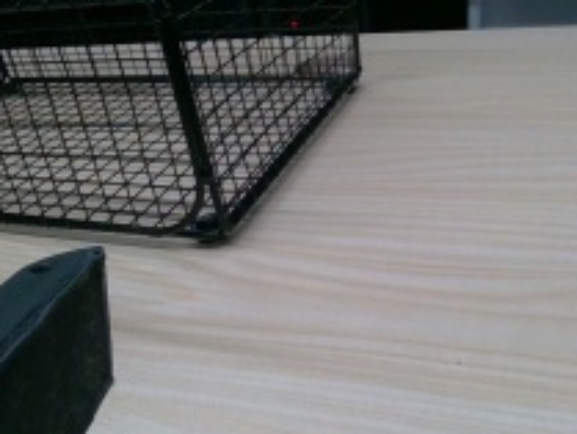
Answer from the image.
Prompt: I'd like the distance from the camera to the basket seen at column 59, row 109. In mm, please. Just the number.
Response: 457

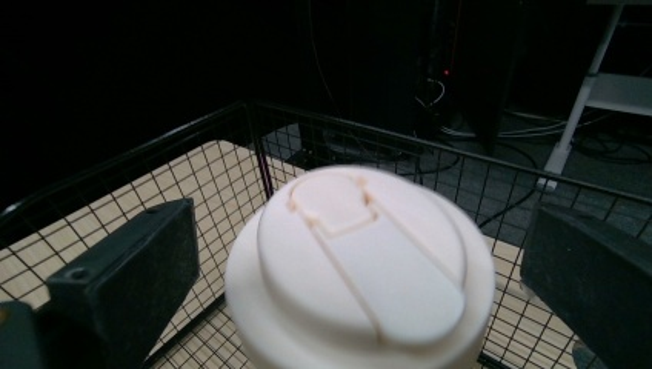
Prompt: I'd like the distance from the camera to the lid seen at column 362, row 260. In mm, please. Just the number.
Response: 89

